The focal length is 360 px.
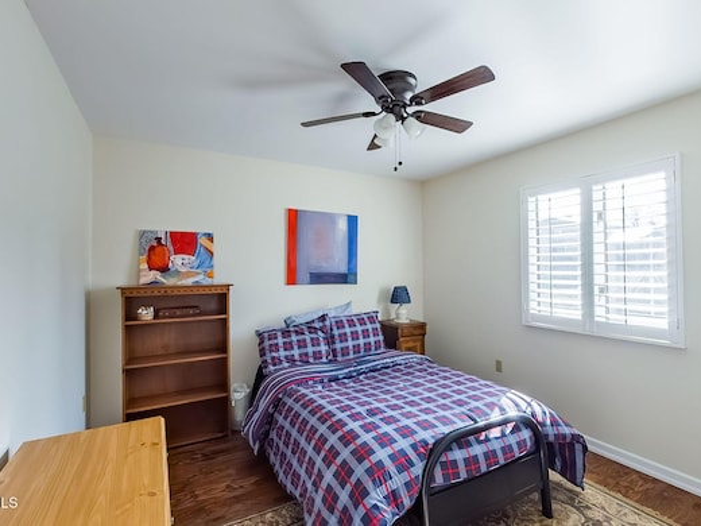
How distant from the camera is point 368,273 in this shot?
13.3 ft

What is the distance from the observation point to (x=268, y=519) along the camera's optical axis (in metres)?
2.02

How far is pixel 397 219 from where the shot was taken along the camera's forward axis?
431cm

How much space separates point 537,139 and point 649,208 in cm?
98

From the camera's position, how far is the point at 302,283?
11.9ft

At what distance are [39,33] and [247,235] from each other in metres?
1.99

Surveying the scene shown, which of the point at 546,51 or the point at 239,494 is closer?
the point at 546,51

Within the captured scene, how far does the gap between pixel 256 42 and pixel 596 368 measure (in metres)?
3.16

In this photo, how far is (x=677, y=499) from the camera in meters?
2.21

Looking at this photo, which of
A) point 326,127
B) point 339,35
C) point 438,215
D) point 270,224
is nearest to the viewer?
point 339,35

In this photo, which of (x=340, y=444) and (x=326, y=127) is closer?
(x=340, y=444)

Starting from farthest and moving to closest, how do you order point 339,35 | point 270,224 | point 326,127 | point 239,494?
1. point 270,224
2. point 326,127
3. point 239,494
4. point 339,35

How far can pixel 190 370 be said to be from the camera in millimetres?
3055

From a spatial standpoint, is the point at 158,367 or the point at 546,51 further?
the point at 158,367

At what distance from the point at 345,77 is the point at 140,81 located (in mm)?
1176

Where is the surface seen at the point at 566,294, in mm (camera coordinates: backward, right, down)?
(-2948, 1746, 256)

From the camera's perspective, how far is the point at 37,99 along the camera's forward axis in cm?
157

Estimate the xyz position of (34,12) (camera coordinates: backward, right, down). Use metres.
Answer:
(-1.47, -1.32, -1.04)

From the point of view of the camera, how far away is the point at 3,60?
1230 mm

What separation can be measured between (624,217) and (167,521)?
10.1ft

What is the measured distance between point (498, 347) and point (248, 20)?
3.29m

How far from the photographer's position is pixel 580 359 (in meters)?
2.88

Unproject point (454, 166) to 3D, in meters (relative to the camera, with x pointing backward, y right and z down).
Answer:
(-3.82, 1.10, -1.02)
